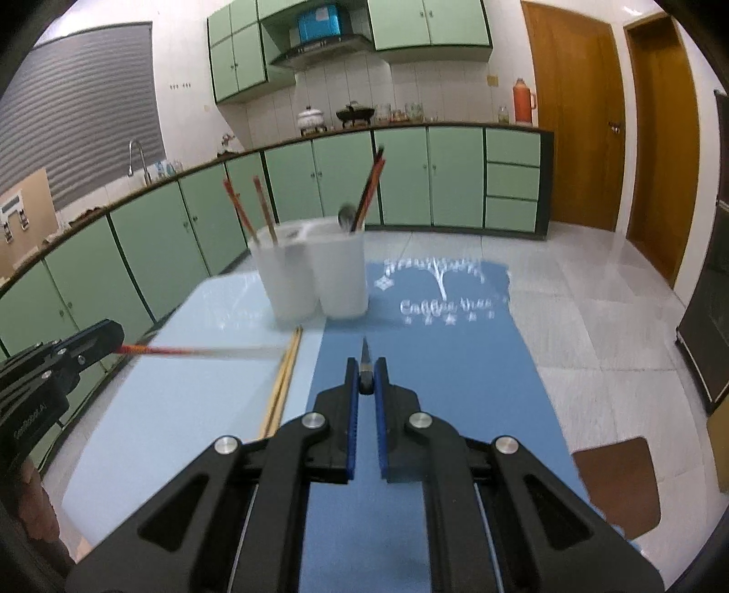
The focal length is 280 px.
- depth of the darker blue mat located at (433,365): 0.3m
- depth of the round red-ended chopstick located at (192,350): 0.4m
- depth of the spot at (149,354): 0.4m
